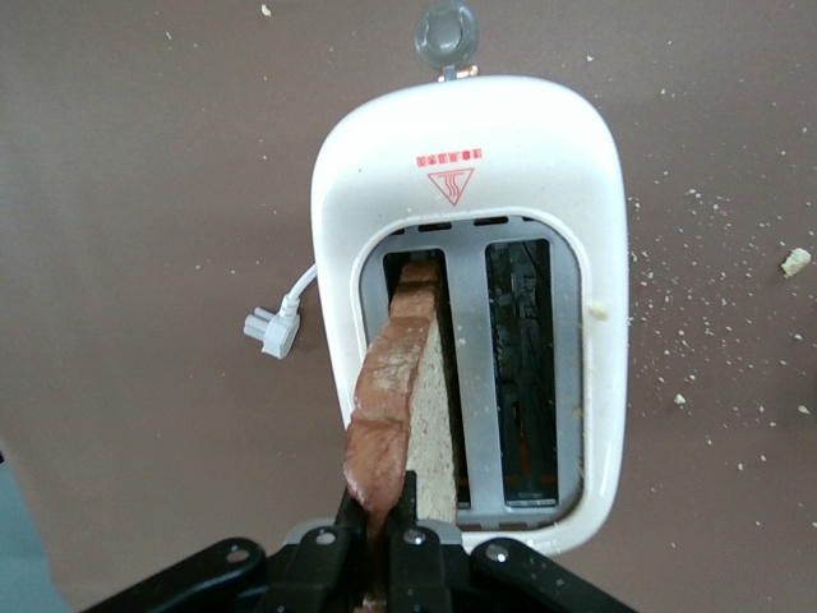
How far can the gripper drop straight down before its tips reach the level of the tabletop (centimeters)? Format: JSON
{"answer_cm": 22.2}
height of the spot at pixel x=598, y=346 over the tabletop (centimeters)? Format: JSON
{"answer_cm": 16.2}
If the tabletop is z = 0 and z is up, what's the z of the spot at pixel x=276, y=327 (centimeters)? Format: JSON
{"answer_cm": 2.1}
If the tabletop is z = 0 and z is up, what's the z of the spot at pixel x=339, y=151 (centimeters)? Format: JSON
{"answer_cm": 16.1}
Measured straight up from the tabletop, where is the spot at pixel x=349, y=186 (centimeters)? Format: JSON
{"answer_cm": 16.4}
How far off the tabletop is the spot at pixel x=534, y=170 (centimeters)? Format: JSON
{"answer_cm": 16.2}
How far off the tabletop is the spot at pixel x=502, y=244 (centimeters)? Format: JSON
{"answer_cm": 15.1}
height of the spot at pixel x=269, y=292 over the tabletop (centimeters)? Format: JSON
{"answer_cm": 0.0}
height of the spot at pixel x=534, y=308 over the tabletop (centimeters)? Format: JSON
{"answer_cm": 14.9}
